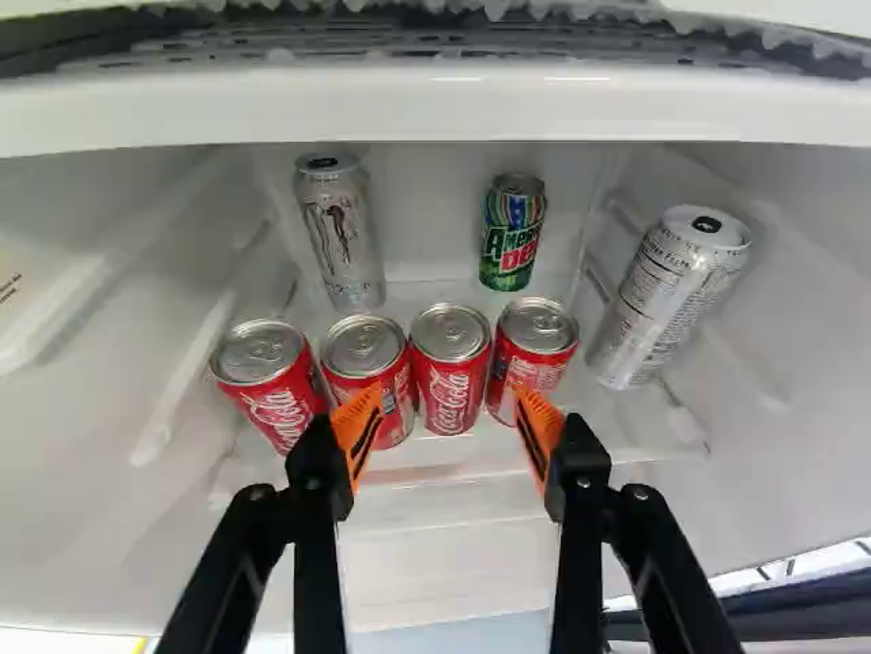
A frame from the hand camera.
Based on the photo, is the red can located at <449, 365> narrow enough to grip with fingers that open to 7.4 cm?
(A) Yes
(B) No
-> (A)
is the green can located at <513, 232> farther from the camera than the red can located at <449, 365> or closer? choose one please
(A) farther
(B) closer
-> (A)
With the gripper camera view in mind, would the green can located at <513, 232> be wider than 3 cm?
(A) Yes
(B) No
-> (A)
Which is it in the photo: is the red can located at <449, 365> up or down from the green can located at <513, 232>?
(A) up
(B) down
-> (B)
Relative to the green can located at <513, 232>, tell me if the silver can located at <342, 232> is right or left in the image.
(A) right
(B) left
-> (B)
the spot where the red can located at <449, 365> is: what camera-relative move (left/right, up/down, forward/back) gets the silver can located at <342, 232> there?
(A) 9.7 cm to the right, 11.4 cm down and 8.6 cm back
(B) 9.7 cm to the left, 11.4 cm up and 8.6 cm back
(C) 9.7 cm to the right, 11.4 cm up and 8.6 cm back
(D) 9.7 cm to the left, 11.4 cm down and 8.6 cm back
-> (A)
